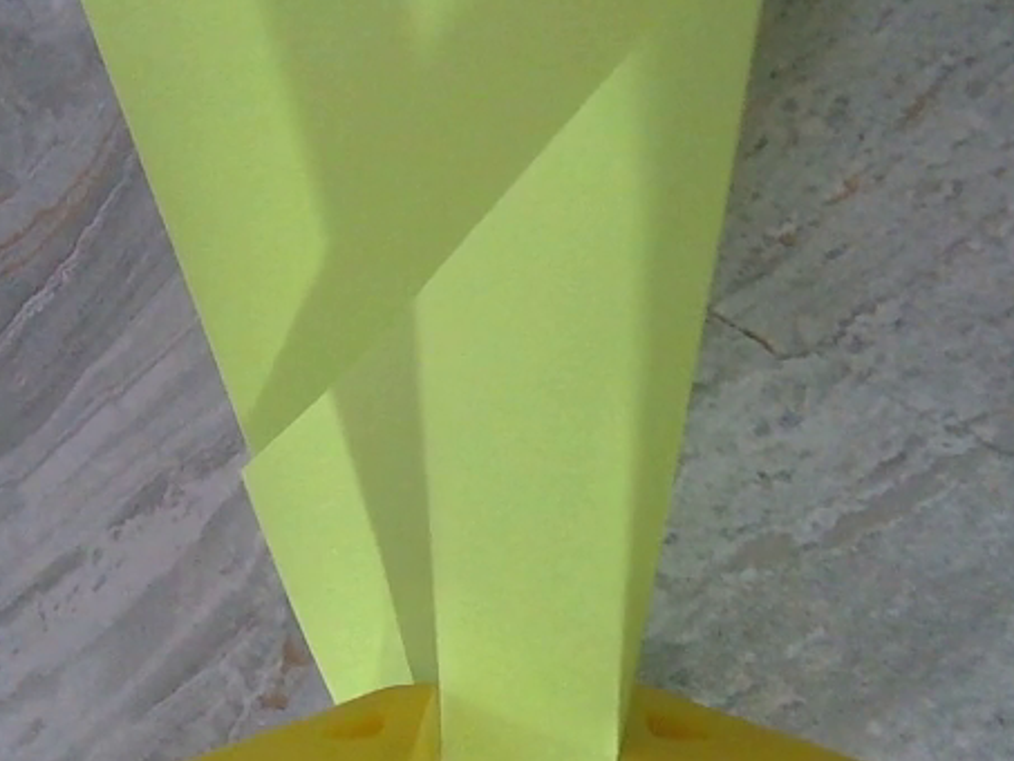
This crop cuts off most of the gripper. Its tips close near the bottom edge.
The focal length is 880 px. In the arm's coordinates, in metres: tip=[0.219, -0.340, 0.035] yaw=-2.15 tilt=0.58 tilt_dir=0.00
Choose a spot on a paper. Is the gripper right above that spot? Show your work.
Paper: pixel (430, 99)
Spot straight below the gripper: (511, 734)
Error right in the picture ≈ -0.014 m
Error up in the picture ≈ 0.072 m
Picture right, in the arm's axes = (cos(yaw), sin(yaw)) = (cos(-2.15), sin(-2.15)) = (-0.547, -0.837)
Picture up, in the arm's axes = (-sin(yaw), cos(yaw)) = (0.837, -0.547)
Move = error right · picture right + error up · picture up = -0.014 · (-0.547, -0.837) + 0.072 · (0.837, -0.547) = (0.068, -0.028) m
Goal = tip + move = (0.219, -0.340) + (0.068, -0.028) = (0.287, -0.368) m
Length of the move = √(0.068² + (-0.028)²) = 0.074 m
Lined up (within 0.02 m)? 0.074 ≥ 0.02, so no
